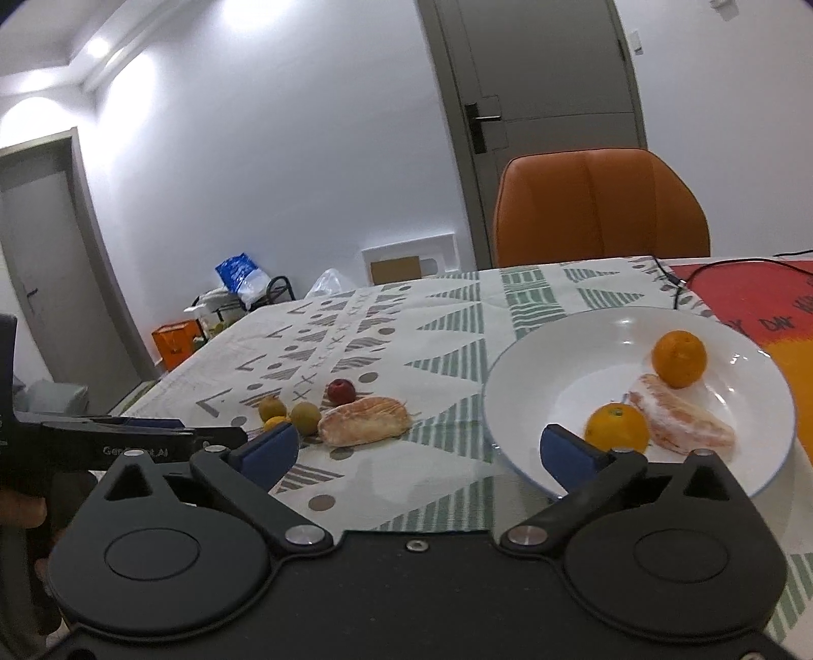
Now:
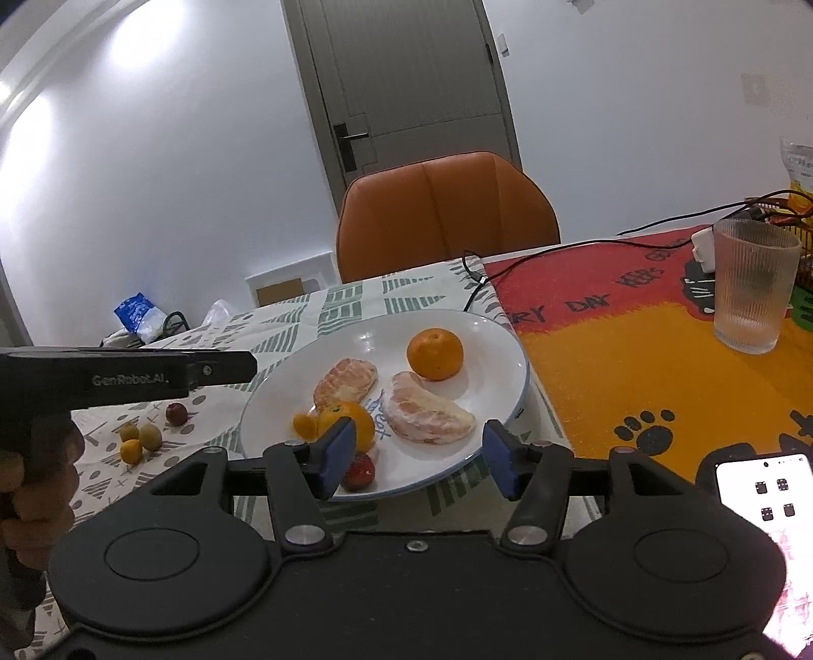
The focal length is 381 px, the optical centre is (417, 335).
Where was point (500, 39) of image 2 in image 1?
[633, 36]
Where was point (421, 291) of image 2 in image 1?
[615, 286]
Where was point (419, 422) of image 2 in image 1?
[697, 433]
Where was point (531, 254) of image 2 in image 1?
[710, 262]
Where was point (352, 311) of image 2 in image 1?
[544, 297]
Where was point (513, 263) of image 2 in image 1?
[696, 270]
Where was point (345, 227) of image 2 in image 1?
[504, 207]
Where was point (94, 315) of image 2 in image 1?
[192, 273]
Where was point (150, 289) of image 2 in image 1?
[254, 252]
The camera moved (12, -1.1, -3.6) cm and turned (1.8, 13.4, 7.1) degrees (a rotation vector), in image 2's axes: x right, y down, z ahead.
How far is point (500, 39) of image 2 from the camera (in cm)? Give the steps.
Same point in image 1: (633, 36)
Lens distortion: too large to triangulate
Depth by eye ≈ 126.7 cm
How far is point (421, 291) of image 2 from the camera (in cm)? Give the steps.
Same point in image 1: (615, 286)
Lens distortion: too large to triangulate
Depth by eye ≈ 48.4 cm
